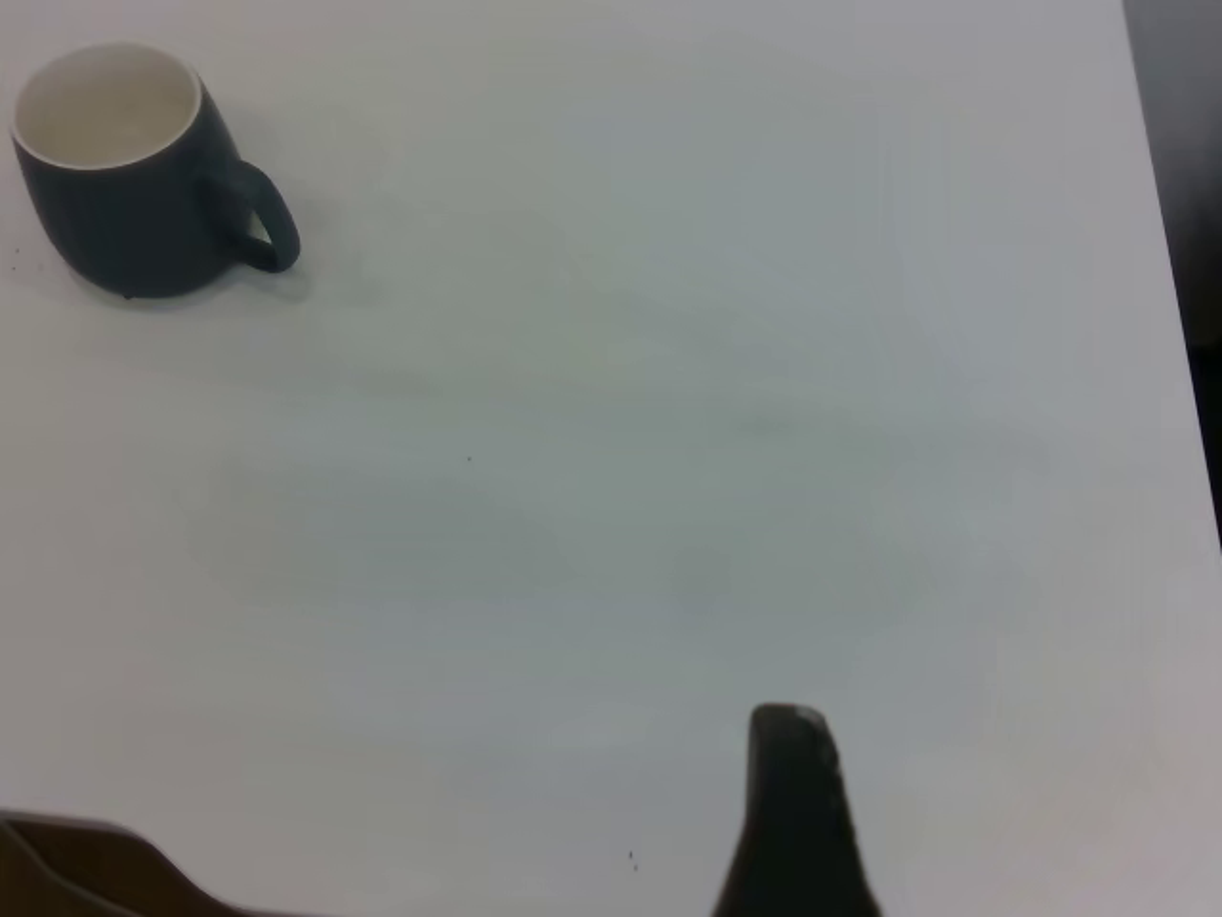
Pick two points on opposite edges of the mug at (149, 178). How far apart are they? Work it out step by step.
True size ≈ 9.5 cm
Edges: (56, 243), (225, 126)
Size in pixels = sqrt((225 - 56)^2 + (243 - 126)^2) = 206 px
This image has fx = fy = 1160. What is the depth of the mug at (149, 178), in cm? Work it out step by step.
Depth = focal length * true size / size in pixels = 1160 * 9.5 / 206 = 53.5 cm
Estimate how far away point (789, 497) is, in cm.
52.6
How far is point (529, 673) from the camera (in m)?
0.481
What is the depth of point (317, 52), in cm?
65.1
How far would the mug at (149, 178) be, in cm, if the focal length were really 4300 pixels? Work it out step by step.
Depth = focal length * true size / size in pixels = 4300 * 9.5 / 206 = 198.3 cm
